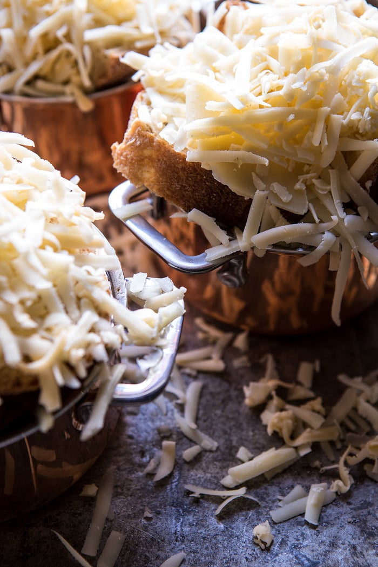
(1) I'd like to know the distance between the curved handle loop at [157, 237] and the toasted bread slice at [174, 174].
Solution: That's roughly 26 millimetres.
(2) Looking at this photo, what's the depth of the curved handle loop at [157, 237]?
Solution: Roughly 343 millimetres.
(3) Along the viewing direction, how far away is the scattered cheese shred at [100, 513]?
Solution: Roughly 331 millimetres from the viewpoint.
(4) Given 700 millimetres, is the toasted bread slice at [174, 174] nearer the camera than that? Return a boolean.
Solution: True
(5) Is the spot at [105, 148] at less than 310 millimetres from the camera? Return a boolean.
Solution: False
